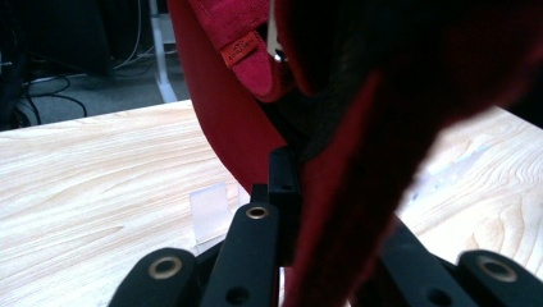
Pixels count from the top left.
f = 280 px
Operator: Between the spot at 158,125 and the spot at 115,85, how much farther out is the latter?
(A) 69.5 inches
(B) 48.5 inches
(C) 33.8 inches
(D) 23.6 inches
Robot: (B) 48.5 inches
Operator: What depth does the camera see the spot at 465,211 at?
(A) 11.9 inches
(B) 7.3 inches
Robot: (A) 11.9 inches
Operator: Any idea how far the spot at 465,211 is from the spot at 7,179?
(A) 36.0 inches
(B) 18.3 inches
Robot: (B) 18.3 inches
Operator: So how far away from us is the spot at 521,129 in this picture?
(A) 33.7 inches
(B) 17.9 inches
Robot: (B) 17.9 inches
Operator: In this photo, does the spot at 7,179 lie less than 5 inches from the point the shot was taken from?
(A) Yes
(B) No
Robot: (B) No
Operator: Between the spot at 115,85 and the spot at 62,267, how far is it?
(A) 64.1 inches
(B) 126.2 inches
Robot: (A) 64.1 inches
